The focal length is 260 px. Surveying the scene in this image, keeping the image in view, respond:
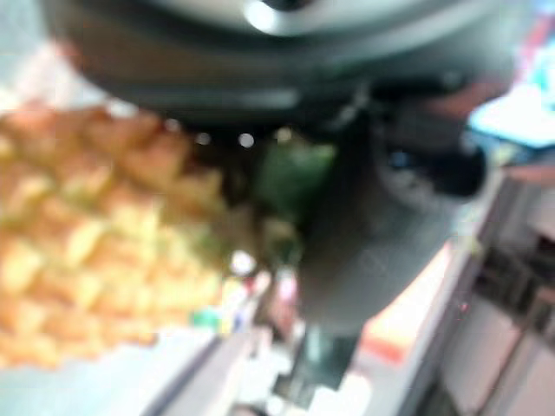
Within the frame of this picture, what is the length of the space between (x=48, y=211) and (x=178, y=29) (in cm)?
6.1

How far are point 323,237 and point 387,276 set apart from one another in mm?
18

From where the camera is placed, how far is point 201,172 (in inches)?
3.37

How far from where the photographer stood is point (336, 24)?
3.9 centimetres

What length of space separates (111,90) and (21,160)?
0.125 ft

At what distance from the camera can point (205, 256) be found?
9.0cm

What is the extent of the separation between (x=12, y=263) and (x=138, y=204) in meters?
0.032

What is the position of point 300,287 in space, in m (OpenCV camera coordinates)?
(0.003, 0.022, 0.085)

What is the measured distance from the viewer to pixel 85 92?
0.967 ft

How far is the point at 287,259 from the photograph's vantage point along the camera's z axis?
8.7 centimetres

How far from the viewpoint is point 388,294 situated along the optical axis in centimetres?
6.7

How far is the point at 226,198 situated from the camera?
0.291ft

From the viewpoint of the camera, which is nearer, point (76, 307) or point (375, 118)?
point (375, 118)

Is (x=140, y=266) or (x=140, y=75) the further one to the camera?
(x=140, y=266)

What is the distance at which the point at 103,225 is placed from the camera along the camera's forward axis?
0.245 feet

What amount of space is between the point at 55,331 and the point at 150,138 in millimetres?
65

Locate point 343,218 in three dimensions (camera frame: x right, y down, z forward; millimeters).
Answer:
(13, 0, 63)

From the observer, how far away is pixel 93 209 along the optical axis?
0.243 feet

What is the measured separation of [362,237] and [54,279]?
0.083 meters

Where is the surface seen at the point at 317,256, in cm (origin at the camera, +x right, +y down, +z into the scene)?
(0.8, 1.1, 7.6)
